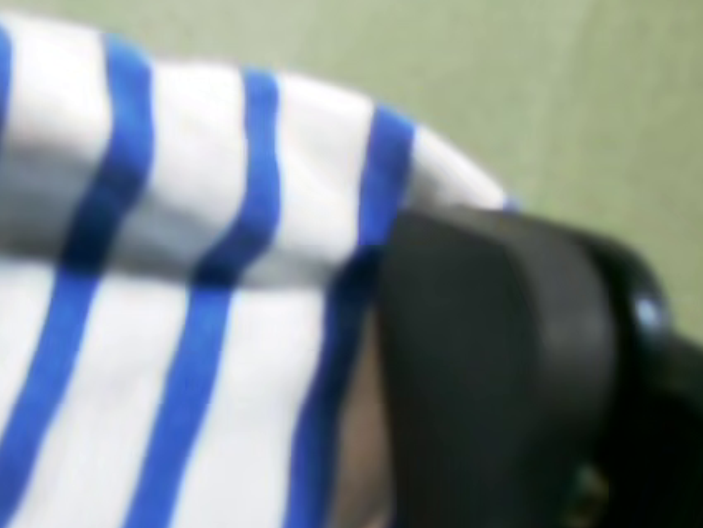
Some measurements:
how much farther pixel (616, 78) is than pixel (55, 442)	7.4 centimeters
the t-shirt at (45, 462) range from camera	9.2 centimeters
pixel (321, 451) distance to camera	10.7 centimeters
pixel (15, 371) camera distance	9.4 centimeters
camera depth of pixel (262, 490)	10.3 centimeters
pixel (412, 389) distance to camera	9.7 centimeters
